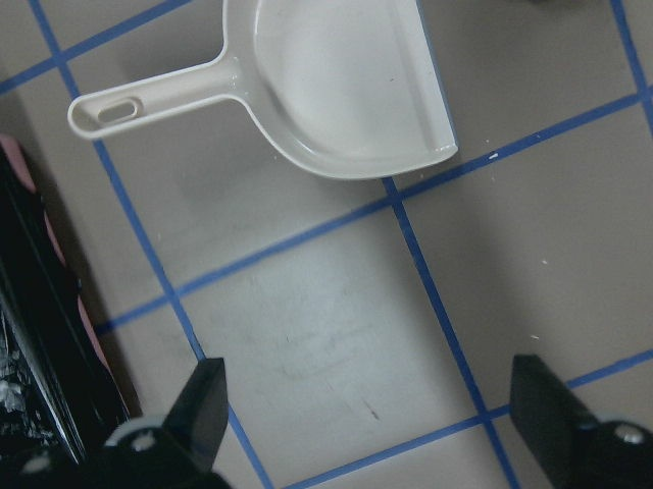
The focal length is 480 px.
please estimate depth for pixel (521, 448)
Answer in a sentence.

The distance between the lens and pixel (521, 448) is 48.7 centimeters.

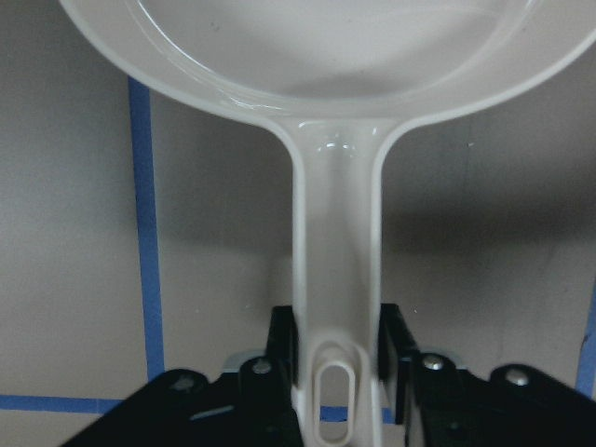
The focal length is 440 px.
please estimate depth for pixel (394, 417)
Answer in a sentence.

The distance between the lens and pixel (394, 417) is 12.4 centimeters.

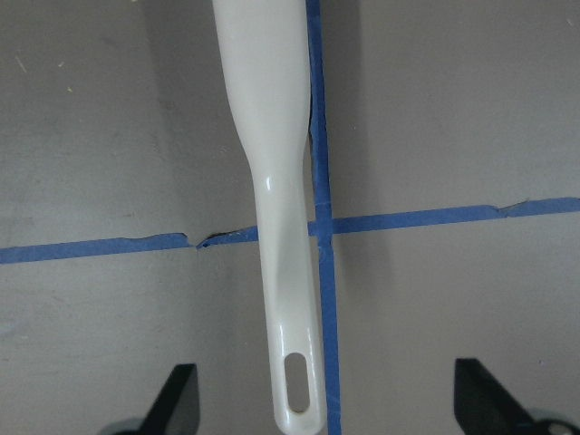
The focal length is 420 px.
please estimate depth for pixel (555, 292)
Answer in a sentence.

The distance between the lens and pixel (555, 292) is 28.1 centimeters.

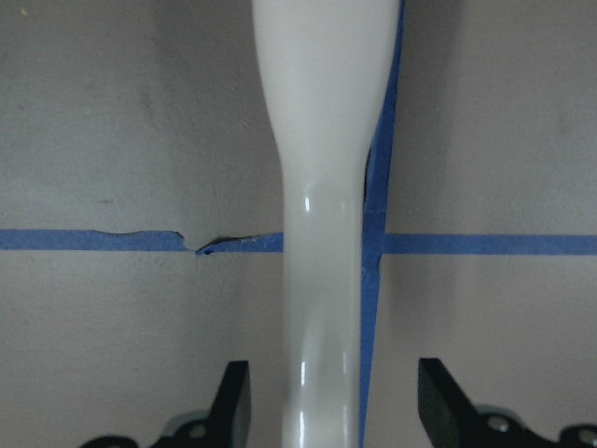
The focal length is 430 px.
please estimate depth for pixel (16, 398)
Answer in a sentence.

The distance between the lens and pixel (16, 398) is 22.9 centimeters.

